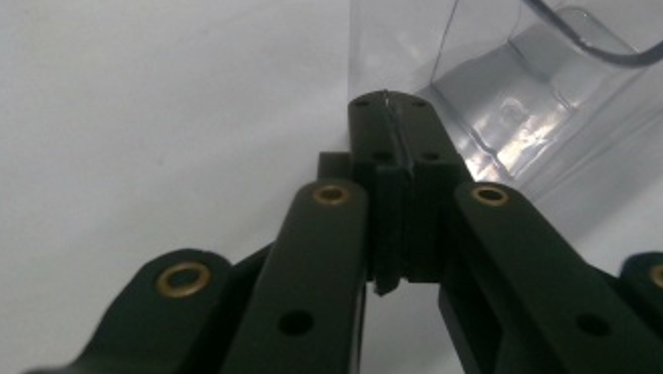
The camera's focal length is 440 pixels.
point (17,152) depth: 15.8 centimeters
front-most of point (498,302), point (27,51): point (498,302)
point (65,257) → point (27,51) length: 9.0 centimeters
point (17,152) / point (269,7) distance: 10.9 centimeters
point (269,7) farther than point (65,257) by: 4.4 centimeters
